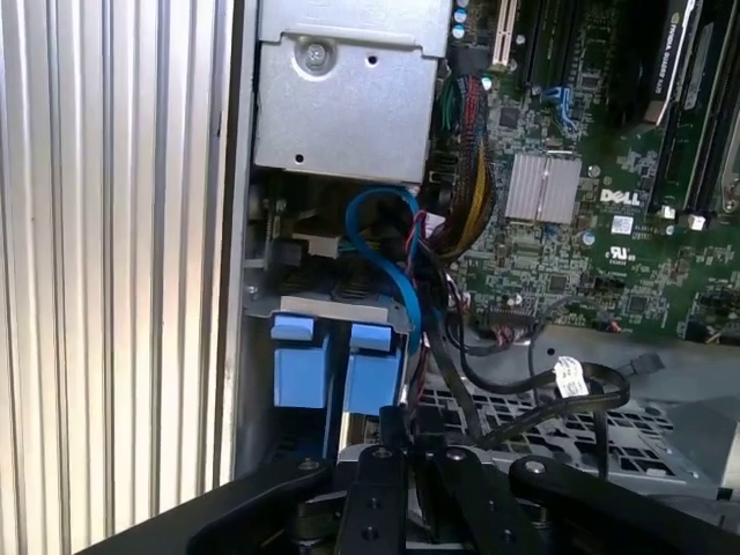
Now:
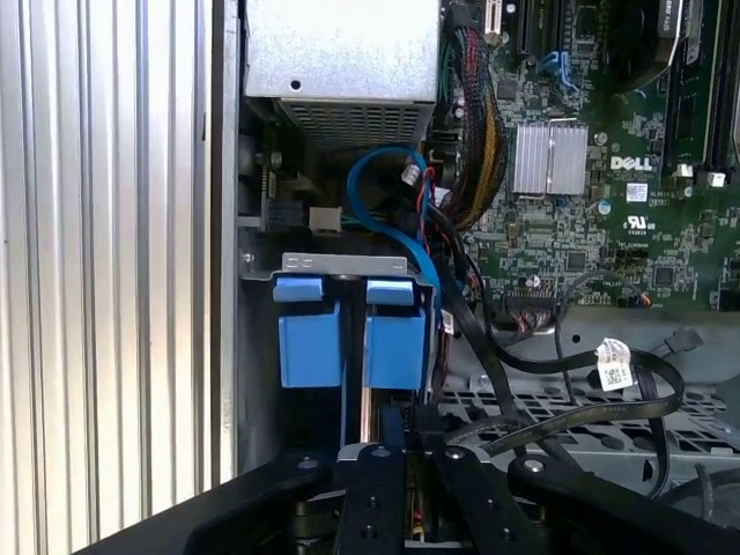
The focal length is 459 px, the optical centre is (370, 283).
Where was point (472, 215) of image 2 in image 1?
[457, 251]
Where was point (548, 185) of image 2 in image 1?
[538, 213]
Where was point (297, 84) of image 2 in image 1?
[301, 158]
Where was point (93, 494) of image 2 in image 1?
[108, 448]
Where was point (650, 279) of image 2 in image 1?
[624, 305]
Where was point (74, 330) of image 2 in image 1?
[94, 305]
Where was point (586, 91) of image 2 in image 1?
[586, 124]
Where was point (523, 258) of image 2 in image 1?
[508, 277]
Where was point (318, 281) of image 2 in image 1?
[310, 322]
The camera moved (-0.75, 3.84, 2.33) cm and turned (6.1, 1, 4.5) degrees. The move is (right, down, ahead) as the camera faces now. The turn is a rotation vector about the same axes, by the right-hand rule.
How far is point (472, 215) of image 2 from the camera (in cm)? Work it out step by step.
Match in image 1: (457, 251)
Lens distortion: small
Without the rotation = (457, 251) rotated by (-6.1, -1, -4.5) degrees = (448, 294)
Shift in y = 294 - 215 = 79 px
Pixels from centre = 294 - 283 = 11 px
Depth = (focal length * move down - pixels from centre * move ahead) / shift = (459 * 3.84 - 11 * 2.33) / 79 = (1762.56 - 25.63) / 79 = 1736.93 / 79 = 22.0 cm
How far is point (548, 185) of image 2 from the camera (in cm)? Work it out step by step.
Match in image 1: (538, 213)
Lens distortion: small
Without the rotation = (538, 213) rotated by (-6.1, -1, -4.5) degrees = (523, 250)
Shift in y = 250 - 185 = 65 px
Pixels from centre = 250 - 283 = -33 px
Depth = (focal length * move down - pixels from centre * move ahead) / shift = (459 * 3.84 - (-33) * 2.33) / 65 = (1762.56 - (-76.89)) / 65 = 1839.45 / 65 = 28.3 cm
